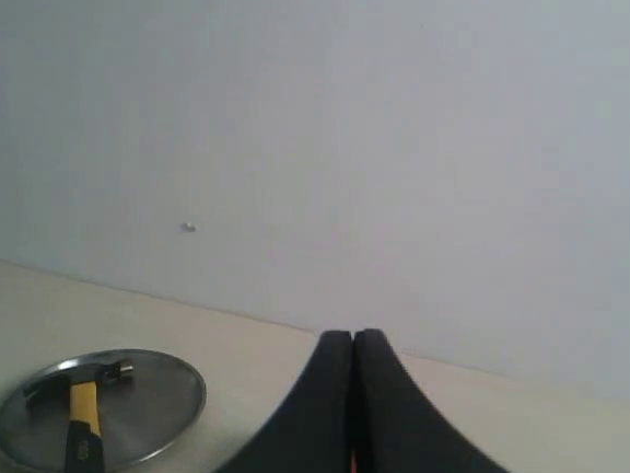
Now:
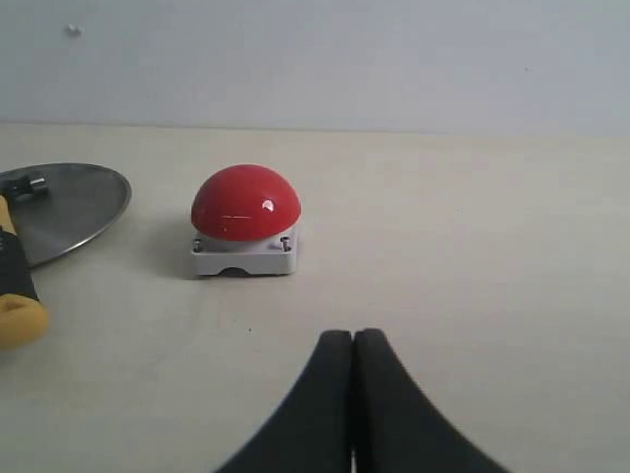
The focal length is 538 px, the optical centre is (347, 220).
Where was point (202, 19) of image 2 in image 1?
[300, 237]
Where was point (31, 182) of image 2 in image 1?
[121, 368]
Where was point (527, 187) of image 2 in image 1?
[591, 463]
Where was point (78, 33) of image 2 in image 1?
[193, 229]
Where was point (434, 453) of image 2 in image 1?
on the gripper
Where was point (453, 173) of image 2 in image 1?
[515, 428]
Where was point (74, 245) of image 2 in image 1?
[148, 457]
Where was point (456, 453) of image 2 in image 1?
on the gripper
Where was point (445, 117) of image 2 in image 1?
[511, 360]
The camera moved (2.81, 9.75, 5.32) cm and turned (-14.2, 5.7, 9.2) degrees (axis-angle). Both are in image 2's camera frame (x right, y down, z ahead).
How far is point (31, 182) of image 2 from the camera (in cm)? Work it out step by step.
Same point in image 1: (121, 368)
Lens distortion: small
With the camera's turn undone = (121, 368) rotated by (14.2, -5.7, -9.2) degrees = (84, 273)
Parallax in y = 273 - 182 = 91 px
Pixels from centre = 273 - 220 = 53 px
Depth = (focal length * move down - pixels from centre * move ahead) / parallax = (538 * 9.75 - 53 * 5.32) / 91 = (5245.5 - 281.96) / 91 = 4963.54 / 91 = 54.5 cm
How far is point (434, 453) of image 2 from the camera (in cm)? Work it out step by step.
Same point in image 1: it moves with the camera, so can't triangulate
Estimated depth: about 7.1 cm
